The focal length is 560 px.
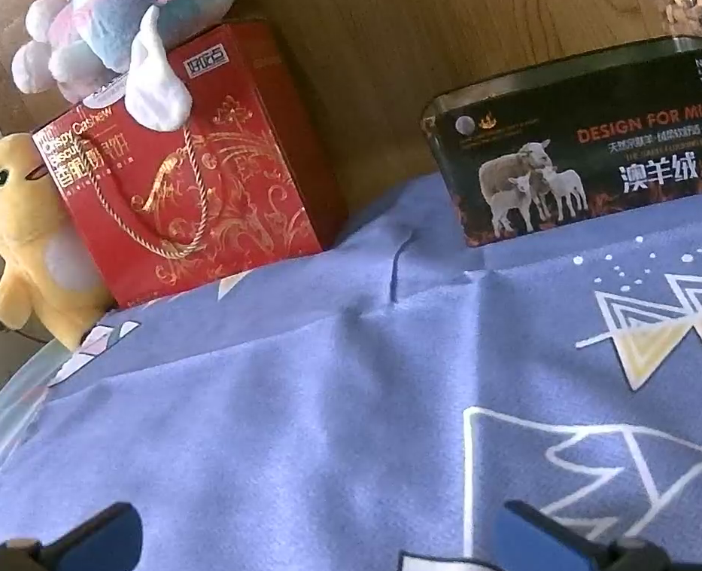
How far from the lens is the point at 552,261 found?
10.48 inches

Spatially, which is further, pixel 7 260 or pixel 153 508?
pixel 7 260

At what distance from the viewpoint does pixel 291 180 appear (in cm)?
40.8

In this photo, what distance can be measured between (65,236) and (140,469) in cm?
29.1

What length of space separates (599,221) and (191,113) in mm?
288

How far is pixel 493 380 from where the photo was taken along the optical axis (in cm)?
20.9

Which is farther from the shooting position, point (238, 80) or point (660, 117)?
point (238, 80)

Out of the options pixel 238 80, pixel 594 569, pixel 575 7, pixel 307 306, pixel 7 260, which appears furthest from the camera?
pixel 7 260

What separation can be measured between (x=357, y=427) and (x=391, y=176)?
339 mm

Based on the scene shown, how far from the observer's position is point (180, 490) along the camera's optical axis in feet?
0.75

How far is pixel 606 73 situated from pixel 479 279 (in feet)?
0.45

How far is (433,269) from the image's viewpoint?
31.0cm

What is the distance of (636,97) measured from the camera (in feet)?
0.88

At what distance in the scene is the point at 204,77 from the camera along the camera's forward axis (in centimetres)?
38.0

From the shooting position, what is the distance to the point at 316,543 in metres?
0.17

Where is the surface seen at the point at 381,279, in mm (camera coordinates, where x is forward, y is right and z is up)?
(327, 18, 3)

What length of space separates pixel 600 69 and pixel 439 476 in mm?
232

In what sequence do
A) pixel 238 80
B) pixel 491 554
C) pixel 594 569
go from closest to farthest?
pixel 594 569 → pixel 491 554 → pixel 238 80

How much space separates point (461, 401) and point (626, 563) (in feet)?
0.43

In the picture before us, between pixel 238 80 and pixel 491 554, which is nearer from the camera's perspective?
pixel 491 554

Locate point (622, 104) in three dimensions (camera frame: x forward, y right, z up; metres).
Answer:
(0.273, 0.148, 0.104)

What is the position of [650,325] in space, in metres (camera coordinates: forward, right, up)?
(0.202, 0.120, -0.012)

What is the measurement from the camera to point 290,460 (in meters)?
0.22
